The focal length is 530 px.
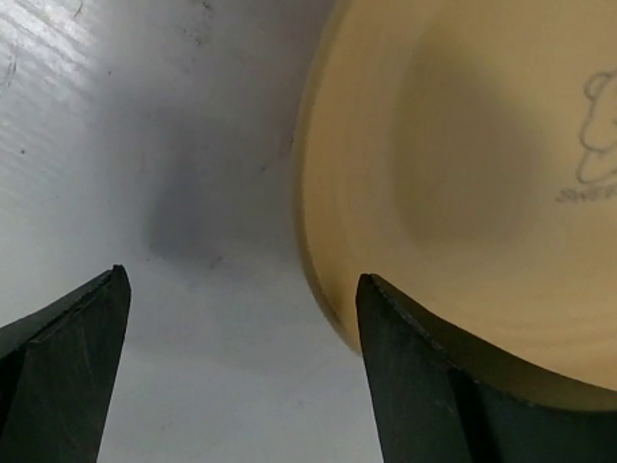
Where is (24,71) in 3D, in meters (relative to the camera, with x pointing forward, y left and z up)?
(0.127, 0.073, 0.041)

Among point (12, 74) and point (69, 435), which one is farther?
point (12, 74)

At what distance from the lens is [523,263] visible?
0.606 feet

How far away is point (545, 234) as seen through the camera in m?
0.18

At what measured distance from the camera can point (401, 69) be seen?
5.54 inches

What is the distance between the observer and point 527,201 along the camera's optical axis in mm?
171

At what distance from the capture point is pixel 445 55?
0.460ft

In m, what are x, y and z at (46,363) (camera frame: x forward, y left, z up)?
(0.090, 0.047, -0.024)

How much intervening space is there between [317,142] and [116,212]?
0.06 m

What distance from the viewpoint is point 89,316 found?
0.11 metres

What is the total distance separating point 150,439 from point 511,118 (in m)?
0.19

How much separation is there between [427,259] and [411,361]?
8.2 centimetres

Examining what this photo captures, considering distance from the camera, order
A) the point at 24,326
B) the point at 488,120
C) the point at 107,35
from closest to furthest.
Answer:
the point at 24,326 → the point at 107,35 → the point at 488,120

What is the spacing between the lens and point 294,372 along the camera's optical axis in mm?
206

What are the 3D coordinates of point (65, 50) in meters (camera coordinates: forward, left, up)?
(0.126, 0.061, 0.046)

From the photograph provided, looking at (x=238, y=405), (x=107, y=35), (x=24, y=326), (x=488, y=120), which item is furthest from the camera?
(x=238, y=405)

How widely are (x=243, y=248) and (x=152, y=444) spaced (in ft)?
0.37

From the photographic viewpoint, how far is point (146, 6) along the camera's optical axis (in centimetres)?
12.3

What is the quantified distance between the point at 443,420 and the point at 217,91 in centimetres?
9.7

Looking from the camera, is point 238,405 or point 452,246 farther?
point 238,405

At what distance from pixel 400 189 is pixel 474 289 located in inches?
2.01

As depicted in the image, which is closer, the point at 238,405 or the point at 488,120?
the point at 488,120

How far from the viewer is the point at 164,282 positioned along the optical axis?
0.565 feet
